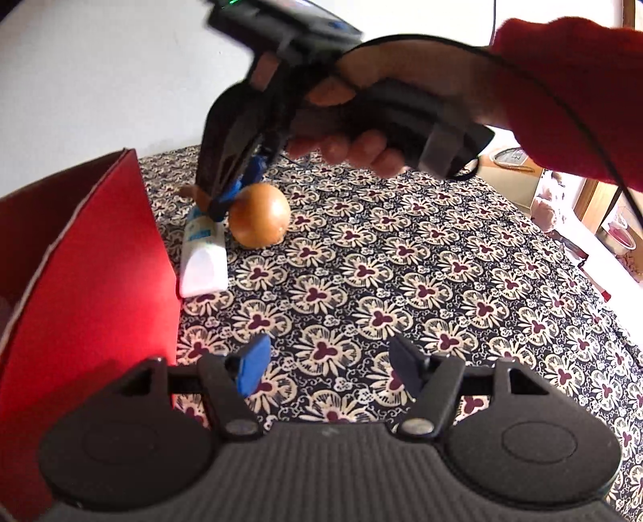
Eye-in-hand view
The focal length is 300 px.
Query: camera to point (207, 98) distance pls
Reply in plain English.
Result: The depth of point (207, 98) is 451 millimeters.
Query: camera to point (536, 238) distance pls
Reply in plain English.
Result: The depth of point (536, 238) is 301 millimeters.
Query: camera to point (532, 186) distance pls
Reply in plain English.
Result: The depth of point (532, 186) is 449 millimeters.
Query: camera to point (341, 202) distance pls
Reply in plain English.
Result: The depth of point (341, 202) is 329 millimeters.
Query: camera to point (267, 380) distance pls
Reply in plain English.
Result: The depth of point (267, 380) is 175 millimeters.
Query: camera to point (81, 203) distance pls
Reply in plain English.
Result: The depth of point (81, 203) is 91 millimeters.
